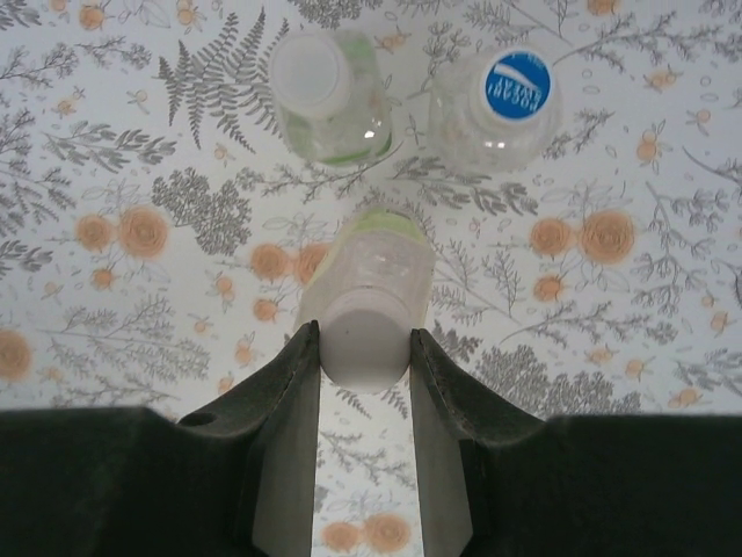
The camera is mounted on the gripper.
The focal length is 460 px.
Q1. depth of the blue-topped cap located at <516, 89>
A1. Looks like 173 mm.

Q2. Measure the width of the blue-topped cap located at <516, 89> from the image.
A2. Close to 26 mm.

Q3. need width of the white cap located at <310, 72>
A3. It measures about 33 mm.

